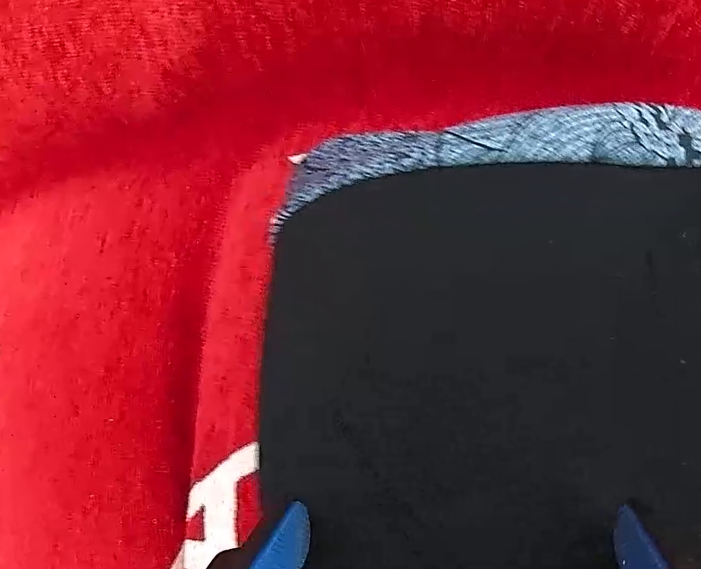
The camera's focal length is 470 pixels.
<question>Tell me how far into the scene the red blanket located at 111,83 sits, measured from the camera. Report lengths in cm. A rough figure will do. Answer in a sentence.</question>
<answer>The red blanket located at 111,83 sits 24 cm from the camera.</answer>
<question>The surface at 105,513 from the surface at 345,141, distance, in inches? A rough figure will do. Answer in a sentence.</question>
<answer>A string stretched from the surface at 105,513 to the surface at 345,141 would measure 9 in.</answer>
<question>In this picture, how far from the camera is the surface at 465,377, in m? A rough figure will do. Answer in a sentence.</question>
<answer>In camera coordinates, the surface at 465,377 has a depth of 0.13 m.</answer>
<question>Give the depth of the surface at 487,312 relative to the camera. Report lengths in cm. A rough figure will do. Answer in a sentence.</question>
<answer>The camera is separated from the surface at 487,312 by 13 cm.</answer>
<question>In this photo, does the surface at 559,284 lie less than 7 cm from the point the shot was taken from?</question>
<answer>No.</answer>
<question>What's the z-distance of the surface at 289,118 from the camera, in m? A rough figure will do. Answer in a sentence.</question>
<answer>The surface at 289,118 is at a depth of 0.29 m.</answer>
